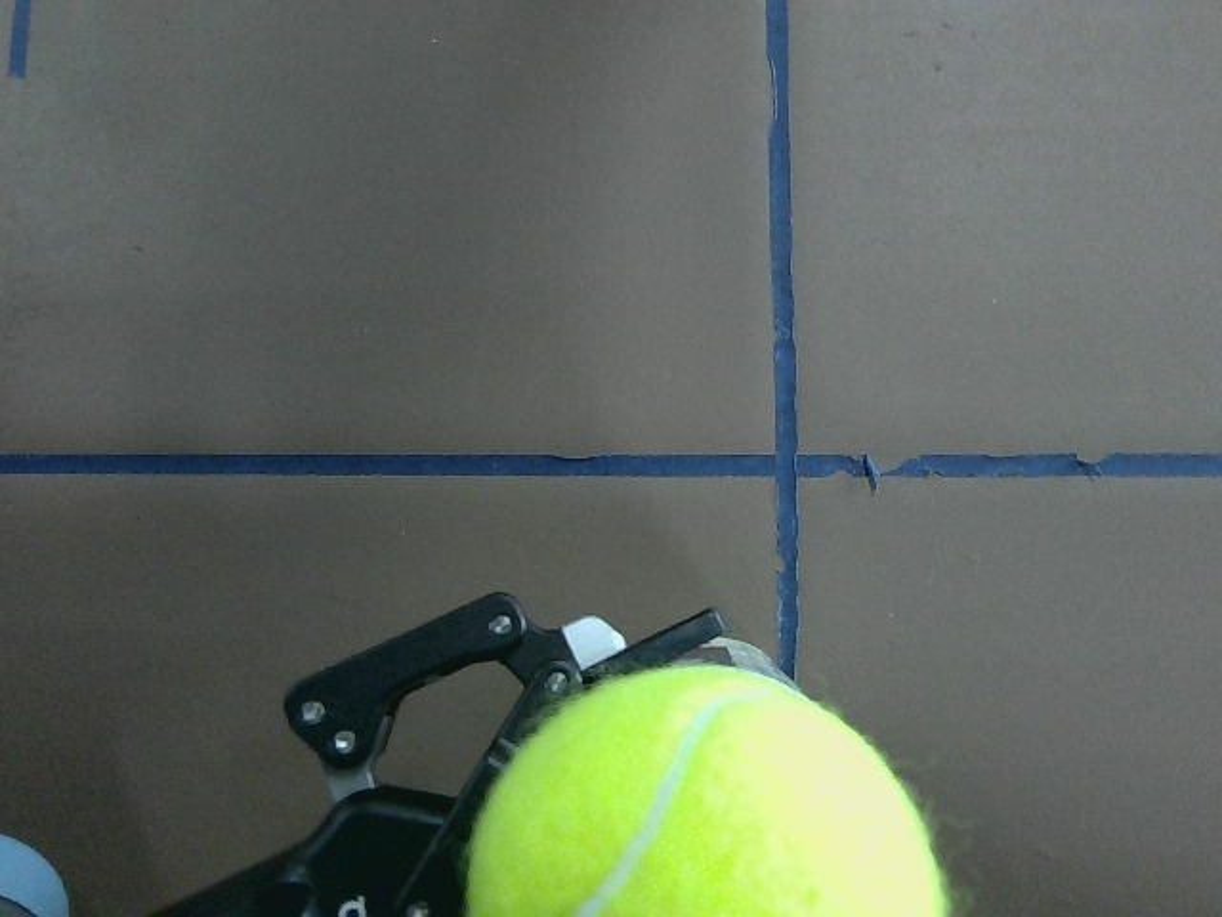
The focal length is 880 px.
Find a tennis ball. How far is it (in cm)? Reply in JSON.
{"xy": [697, 791], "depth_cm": 14.7}
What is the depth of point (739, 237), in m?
0.412
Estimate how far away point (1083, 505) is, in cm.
38.4
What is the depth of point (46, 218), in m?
0.453
